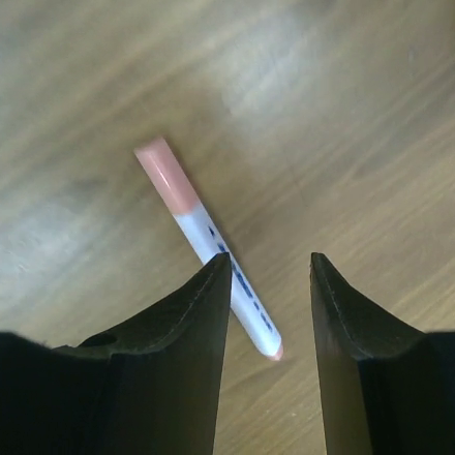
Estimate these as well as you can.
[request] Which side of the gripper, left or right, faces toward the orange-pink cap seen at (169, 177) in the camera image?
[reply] left
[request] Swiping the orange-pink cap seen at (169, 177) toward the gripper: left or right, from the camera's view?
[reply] right
